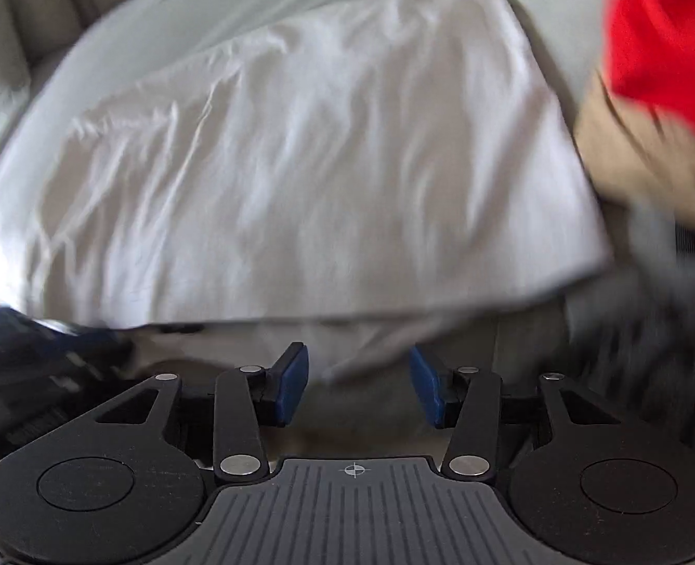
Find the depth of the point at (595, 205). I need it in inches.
6.8 inches

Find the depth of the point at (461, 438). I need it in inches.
2.6 inches

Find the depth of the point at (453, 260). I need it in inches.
7.6 inches

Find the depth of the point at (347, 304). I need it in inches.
8.0 inches

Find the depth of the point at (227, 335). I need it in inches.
8.8 inches

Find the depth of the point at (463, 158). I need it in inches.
8.4 inches

